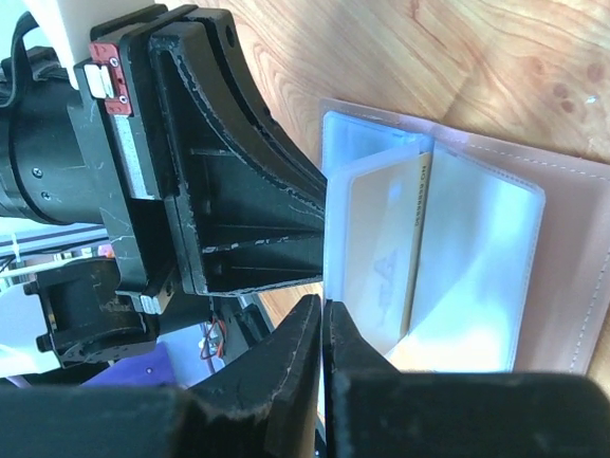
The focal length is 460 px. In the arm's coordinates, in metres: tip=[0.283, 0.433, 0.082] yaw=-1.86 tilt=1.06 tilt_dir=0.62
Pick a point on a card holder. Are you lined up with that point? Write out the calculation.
Card holder: pixel (595, 193)
Where the gripper would land, going straight down: (376, 290)
Gap right in the picture ≈ 0.052 m
Gap up in the picture ≈ 0.038 m
Picture right, in the arm's axes = (cos(yaw), sin(yaw)) = (cos(-1.86), sin(-1.86)) = (-0.285, -0.958)
Picture up, in the arm's axes = (-sin(yaw), cos(yaw)) = (0.958, -0.285)
Move = gap right * picture right + gap up * picture up = 0.052 * (-0.285, -0.958) + 0.038 * (0.958, -0.285) = (0.022, -0.061) m
New position = tip + move = (0.283, 0.433) + (0.022, -0.061) = (0.305, 0.372) m
Distance to move = sqrt(0.022^2 + (-0.061)^2) = 0.065 m
Lined up (within 0.02 m)? 0.065 >= 0.02, so no
